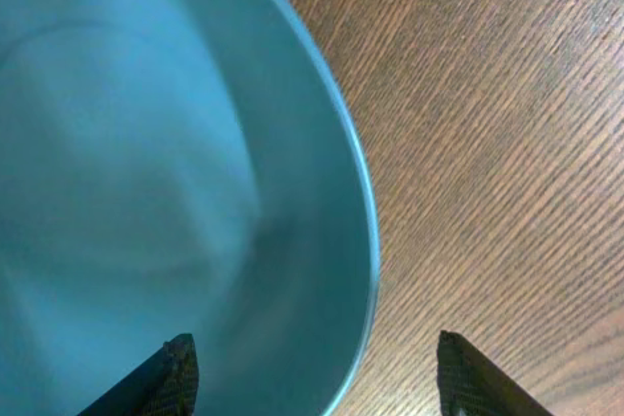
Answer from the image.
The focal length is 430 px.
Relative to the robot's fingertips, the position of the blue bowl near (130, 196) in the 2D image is higher.
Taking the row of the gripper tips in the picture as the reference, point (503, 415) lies below it.
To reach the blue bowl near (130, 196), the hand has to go left.
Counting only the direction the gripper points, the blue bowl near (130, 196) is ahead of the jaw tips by 0.079 m.
